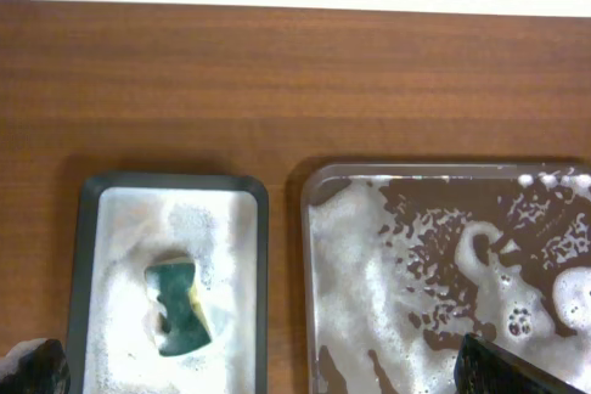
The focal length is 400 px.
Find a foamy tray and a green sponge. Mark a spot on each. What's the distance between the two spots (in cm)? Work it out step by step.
Foamy tray: at (155, 218), depth ≈ 42.5 cm
Green sponge: at (184, 322), depth ≈ 38.3 cm
Gap across the image ≈ 10.9 cm
Depth gap = 42.5 - 38.3 = 4.2 cm
Straight-line distance = √(gap across the image² + depth gap²) = √(10.9² + 4.2²) = 11.7 cm
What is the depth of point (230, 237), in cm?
42.9
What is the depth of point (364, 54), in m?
0.495
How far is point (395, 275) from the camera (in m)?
0.443
